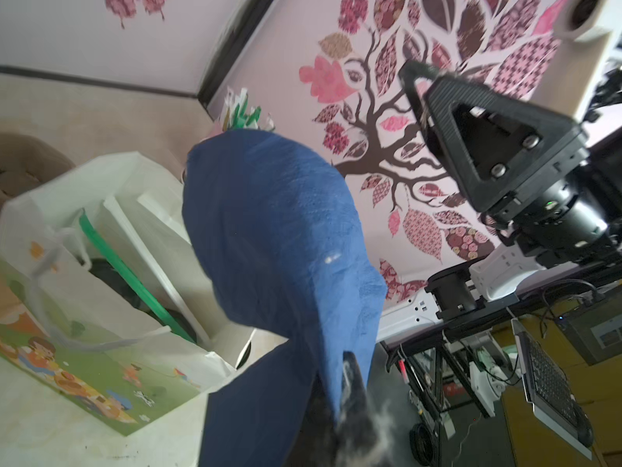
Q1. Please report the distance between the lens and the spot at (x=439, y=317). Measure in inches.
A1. Roughly 18.1 in from the viewpoint.

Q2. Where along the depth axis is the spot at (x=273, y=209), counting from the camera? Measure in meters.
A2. It's roughly 0.103 m from the lens.

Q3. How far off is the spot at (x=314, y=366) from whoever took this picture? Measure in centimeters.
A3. 8.7 cm from the camera.

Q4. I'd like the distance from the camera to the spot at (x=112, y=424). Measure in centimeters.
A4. It's 37.0 cm away.

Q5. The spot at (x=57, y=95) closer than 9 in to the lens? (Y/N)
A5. N

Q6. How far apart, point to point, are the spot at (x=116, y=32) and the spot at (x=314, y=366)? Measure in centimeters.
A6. My estimate is 82.0 cm.

